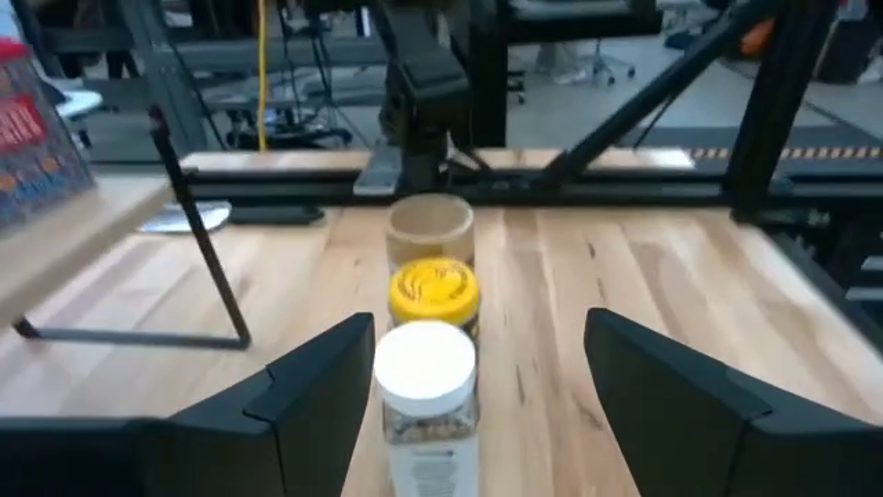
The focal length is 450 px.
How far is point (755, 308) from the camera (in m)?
0.378
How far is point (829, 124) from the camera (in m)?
2.715
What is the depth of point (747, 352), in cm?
33.6
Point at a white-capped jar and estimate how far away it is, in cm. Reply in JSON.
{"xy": [424, 356], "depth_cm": 20.1}
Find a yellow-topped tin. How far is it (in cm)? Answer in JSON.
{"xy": [433, 283], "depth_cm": 24.2}
